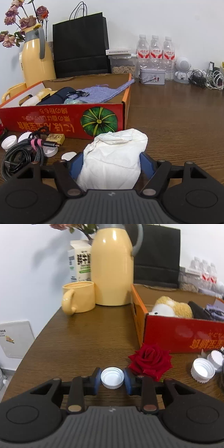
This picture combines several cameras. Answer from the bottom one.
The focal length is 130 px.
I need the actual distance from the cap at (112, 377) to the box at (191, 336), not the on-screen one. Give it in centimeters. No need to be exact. 14 cm
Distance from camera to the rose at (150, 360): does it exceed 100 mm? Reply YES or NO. YES
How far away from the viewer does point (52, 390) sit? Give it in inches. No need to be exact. 3 in
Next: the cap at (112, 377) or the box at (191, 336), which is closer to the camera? the cap
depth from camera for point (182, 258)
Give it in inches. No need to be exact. 20 in
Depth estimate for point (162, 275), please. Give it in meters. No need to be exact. 0.47 m
